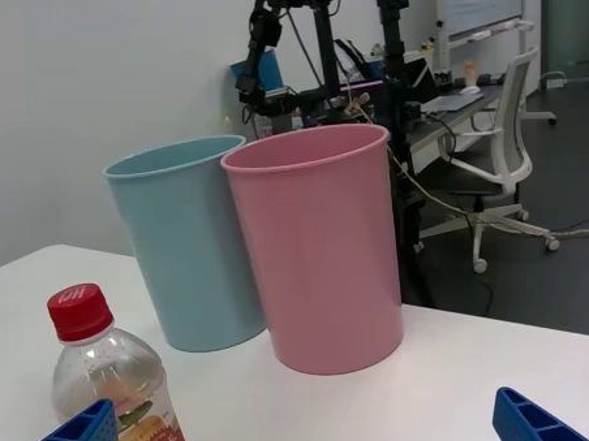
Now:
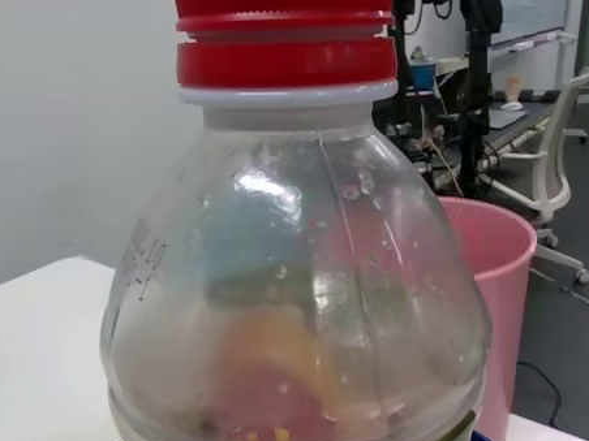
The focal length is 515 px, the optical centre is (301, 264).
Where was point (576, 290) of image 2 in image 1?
[547, 257]
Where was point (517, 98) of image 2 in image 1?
[476, 82]
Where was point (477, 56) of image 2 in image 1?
[389, 28]
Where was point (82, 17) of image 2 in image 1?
[49, 37]
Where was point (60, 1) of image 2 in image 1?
[27, 24]
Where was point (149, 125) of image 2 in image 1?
[121, 133]
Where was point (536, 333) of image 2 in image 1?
[508, 299]
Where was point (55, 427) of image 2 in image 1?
[35, 359]
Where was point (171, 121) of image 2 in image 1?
[142, 128]
